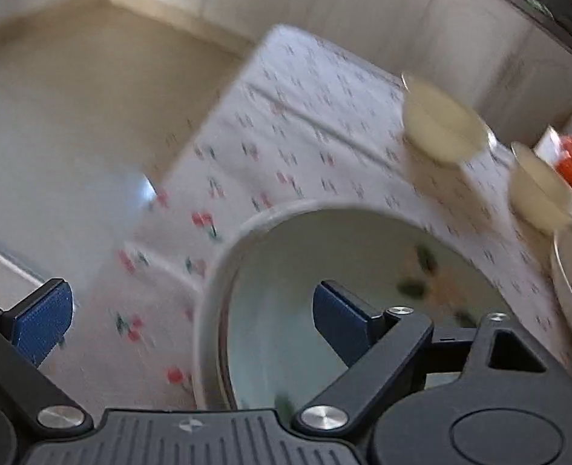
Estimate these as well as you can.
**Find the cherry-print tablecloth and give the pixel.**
(280, 120)

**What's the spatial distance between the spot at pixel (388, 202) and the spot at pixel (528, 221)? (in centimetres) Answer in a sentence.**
The spot at pixel (388, 202) and the spot at pixel (528, 221) sit about 17.6 centimetres from each other.

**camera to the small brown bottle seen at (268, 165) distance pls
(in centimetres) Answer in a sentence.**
This image doesn't seem to have a small brown bottle in it.

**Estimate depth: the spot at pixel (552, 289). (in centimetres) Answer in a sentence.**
The distance between the lens and the spot at pixel (552, 289) is 30.8 centimetres.

